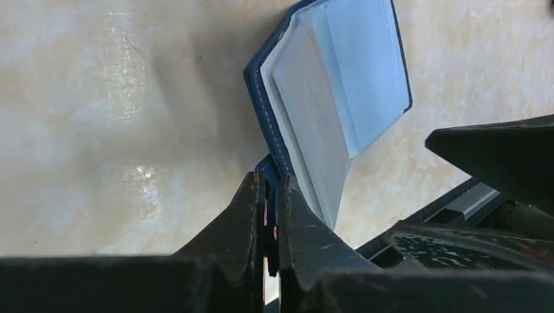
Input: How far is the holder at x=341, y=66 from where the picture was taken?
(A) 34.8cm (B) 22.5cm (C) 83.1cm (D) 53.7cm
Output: B
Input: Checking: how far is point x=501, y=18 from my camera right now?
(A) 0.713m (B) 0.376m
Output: B
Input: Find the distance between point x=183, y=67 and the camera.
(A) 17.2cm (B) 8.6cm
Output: A
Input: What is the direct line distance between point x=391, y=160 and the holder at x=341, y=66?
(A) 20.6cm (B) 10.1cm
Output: B
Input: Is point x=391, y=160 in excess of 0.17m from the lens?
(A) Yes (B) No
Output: A
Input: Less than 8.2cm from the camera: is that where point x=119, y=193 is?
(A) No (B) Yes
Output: A
